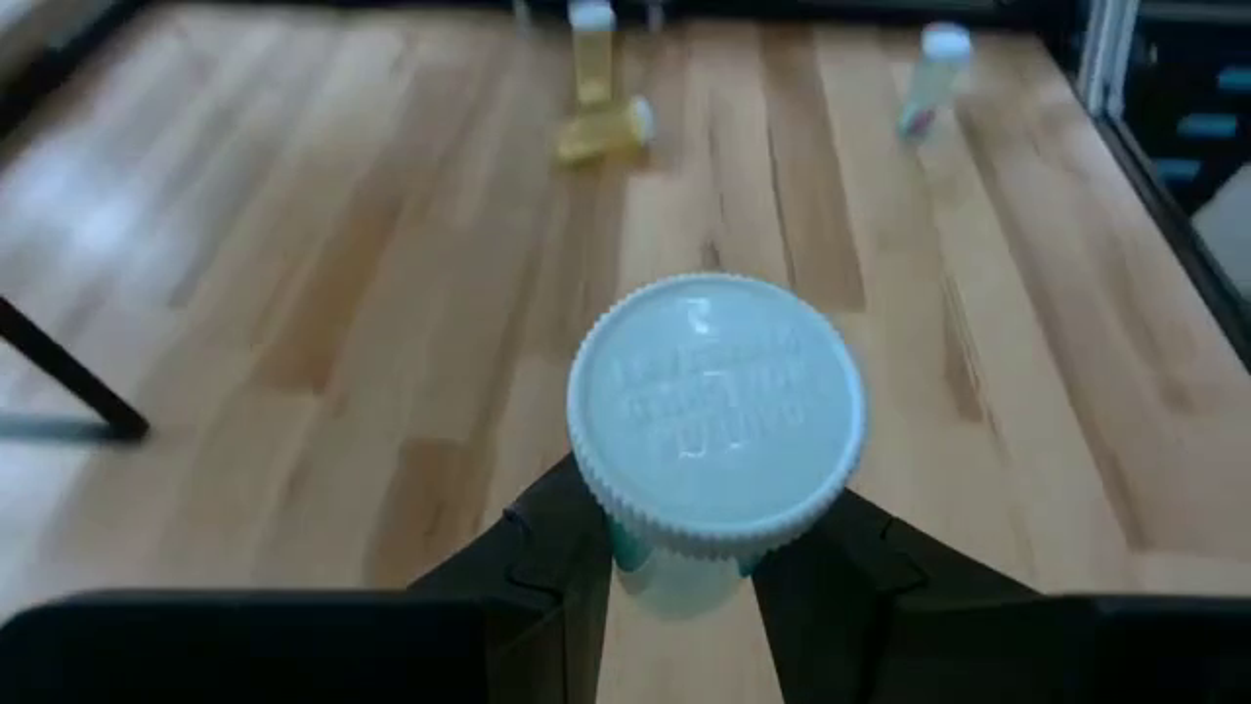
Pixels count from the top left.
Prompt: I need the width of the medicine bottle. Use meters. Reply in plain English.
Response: roughly 0.028 meters

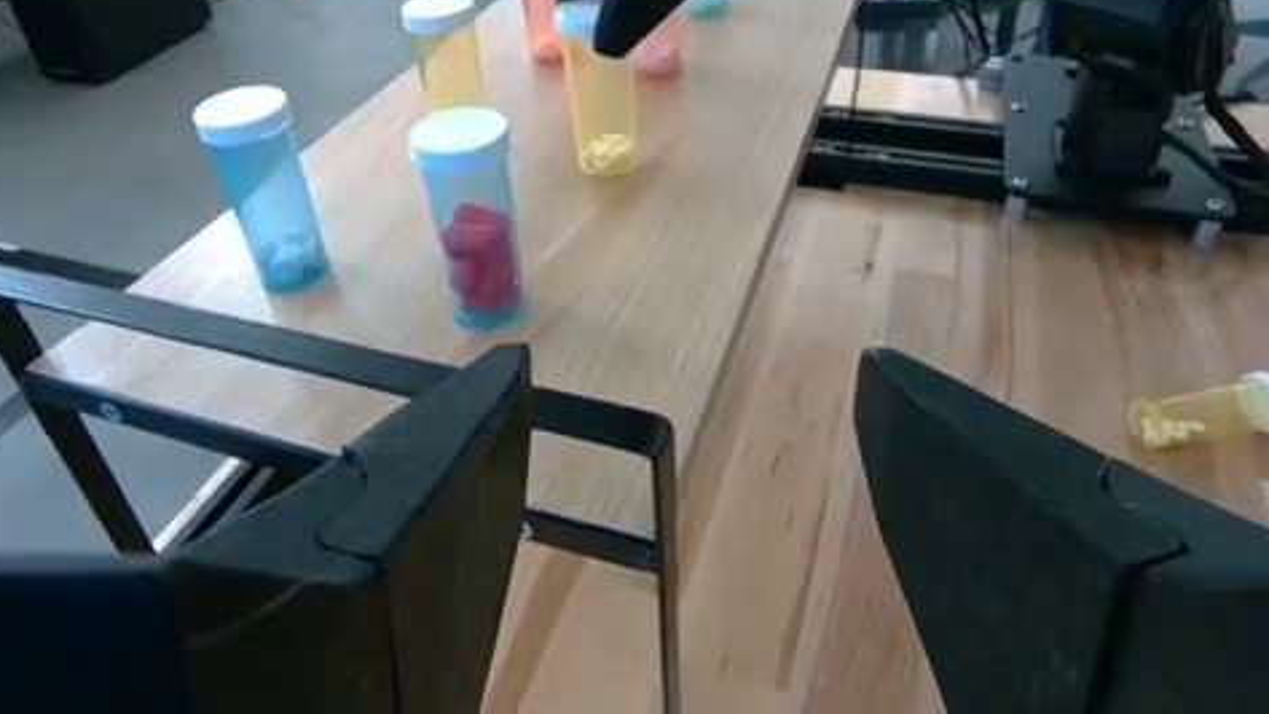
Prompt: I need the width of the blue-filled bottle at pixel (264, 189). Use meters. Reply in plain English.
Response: roughly 0.022 meters

